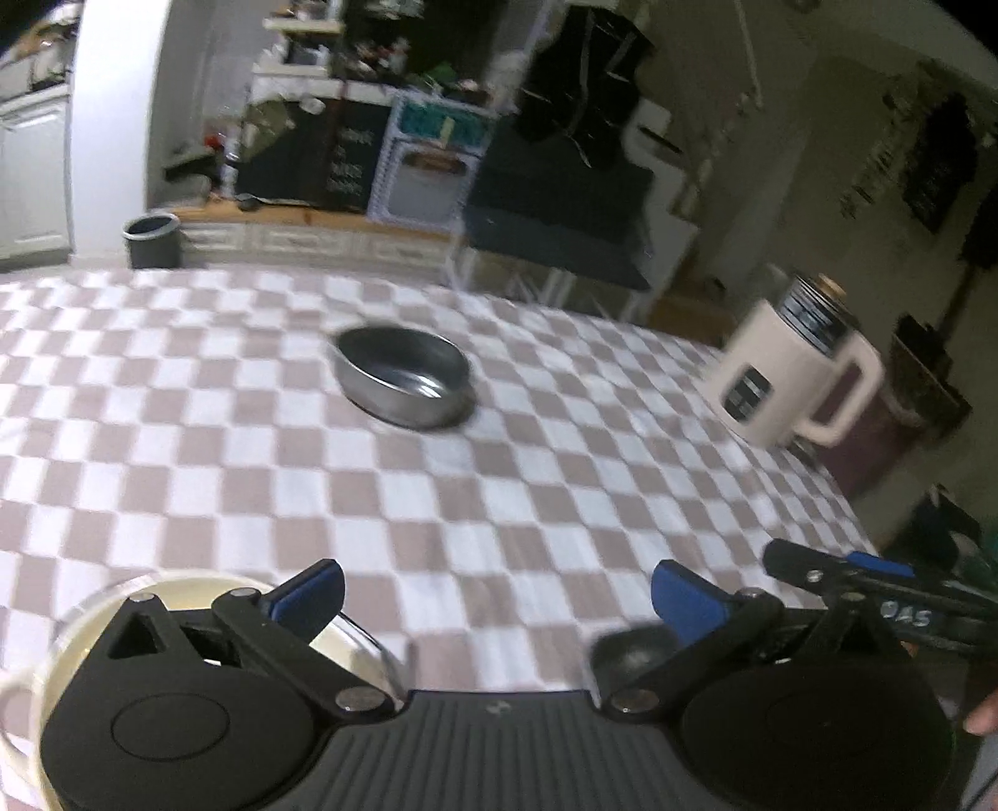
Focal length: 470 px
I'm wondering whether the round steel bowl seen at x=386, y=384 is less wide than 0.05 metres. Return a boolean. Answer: False
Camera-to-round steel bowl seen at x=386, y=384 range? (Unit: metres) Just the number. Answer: 0.336
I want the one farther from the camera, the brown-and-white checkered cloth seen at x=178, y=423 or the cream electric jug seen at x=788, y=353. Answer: cream electric jug
